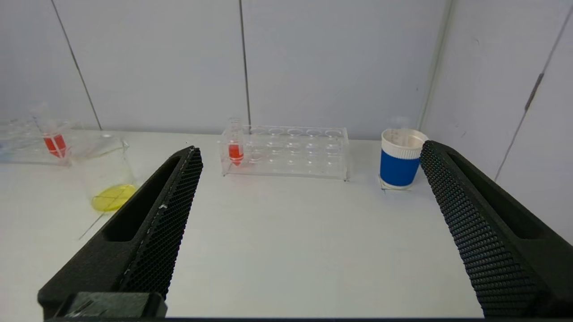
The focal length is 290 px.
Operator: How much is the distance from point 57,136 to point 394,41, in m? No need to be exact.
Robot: ~0.70 m
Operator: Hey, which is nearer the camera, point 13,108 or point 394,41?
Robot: point 394,41
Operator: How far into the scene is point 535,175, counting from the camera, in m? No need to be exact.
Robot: ~0.34 m
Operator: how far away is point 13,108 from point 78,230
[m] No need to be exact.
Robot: ~0.55 m
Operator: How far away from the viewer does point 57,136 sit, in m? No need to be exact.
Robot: ~0.57 m
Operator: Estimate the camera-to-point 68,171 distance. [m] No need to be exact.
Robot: ~0.57 m
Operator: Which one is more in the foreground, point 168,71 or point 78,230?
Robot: point 78,230
